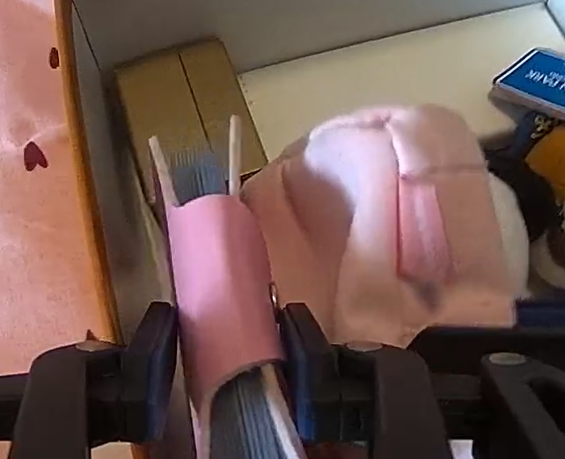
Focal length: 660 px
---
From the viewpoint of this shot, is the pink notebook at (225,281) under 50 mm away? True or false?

false

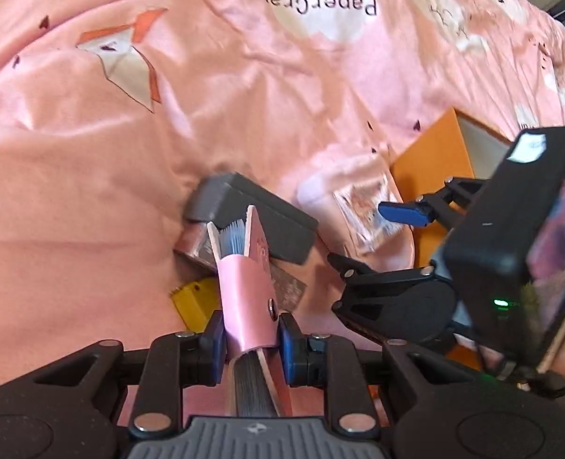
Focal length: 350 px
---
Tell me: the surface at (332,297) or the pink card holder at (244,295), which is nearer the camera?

the pink card holder at (244,295)

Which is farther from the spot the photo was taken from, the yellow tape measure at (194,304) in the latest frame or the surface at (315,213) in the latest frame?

the surface at (315,213) in the latest frame

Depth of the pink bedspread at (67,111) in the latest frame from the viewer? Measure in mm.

192 mm

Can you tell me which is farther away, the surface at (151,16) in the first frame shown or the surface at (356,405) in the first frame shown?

the surface at (151,16) in the first frame shown

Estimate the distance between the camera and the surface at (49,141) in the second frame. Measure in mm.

172 mm

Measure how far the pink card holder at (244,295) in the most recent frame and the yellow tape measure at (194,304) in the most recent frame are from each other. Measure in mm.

106 mm

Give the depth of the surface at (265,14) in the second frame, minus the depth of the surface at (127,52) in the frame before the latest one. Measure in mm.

113 mm

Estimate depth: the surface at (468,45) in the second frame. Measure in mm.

534 mm

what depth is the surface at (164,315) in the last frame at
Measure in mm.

218 mm

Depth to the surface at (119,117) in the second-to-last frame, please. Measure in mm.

236 mm

